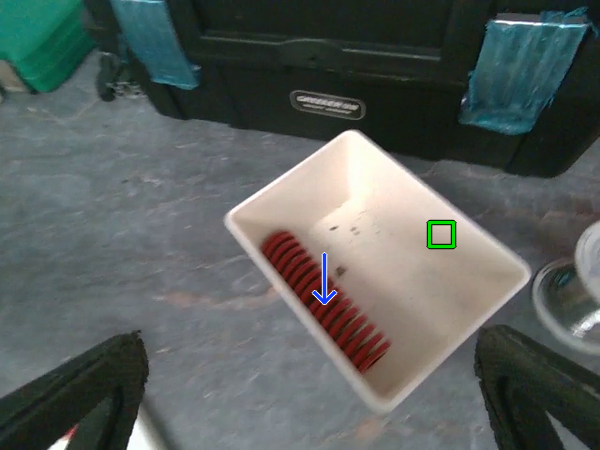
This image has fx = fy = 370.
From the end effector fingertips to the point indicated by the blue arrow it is 0.139 m.
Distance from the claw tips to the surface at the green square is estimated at 0.166 m.
